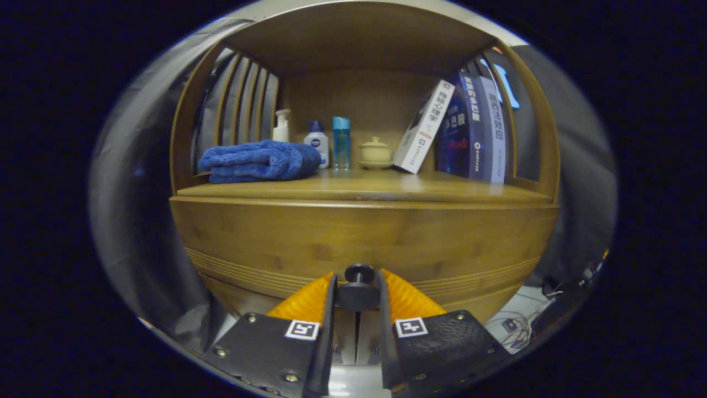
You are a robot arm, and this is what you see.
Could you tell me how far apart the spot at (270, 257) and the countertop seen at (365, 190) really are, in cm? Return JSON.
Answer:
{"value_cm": 11.8}
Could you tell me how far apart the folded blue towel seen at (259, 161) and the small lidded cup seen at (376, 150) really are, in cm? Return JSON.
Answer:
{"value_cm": 23.9}
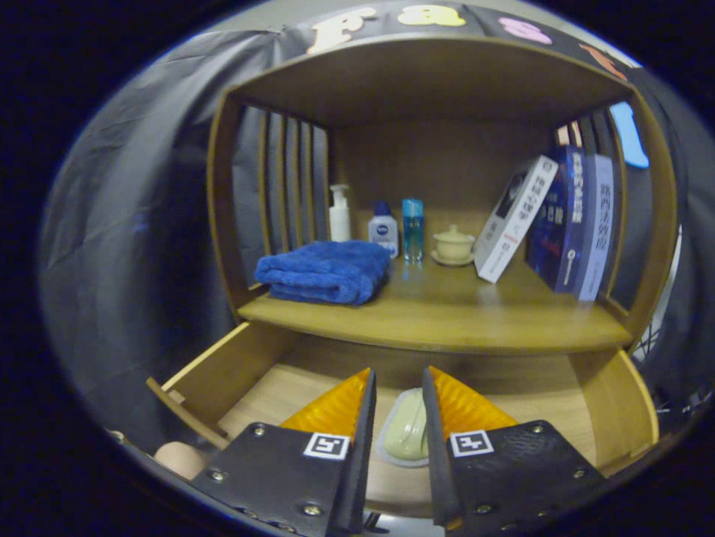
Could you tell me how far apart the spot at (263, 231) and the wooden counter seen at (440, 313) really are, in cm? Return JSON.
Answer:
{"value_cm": 30.5}
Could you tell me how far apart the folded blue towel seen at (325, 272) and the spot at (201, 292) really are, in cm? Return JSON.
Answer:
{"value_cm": 58.9}
